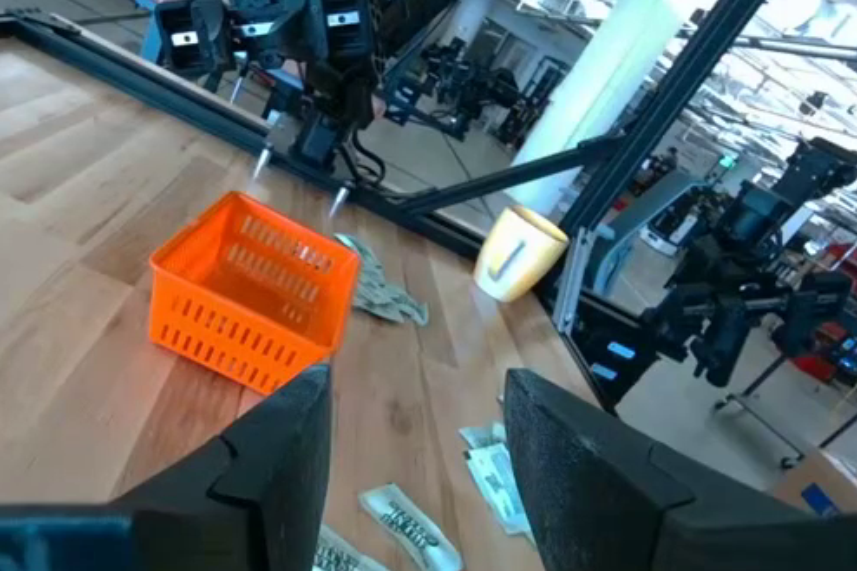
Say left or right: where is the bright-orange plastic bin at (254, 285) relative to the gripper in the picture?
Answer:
left
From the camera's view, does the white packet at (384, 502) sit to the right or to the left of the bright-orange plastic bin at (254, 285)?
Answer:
right
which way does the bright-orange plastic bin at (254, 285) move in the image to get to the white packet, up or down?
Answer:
down
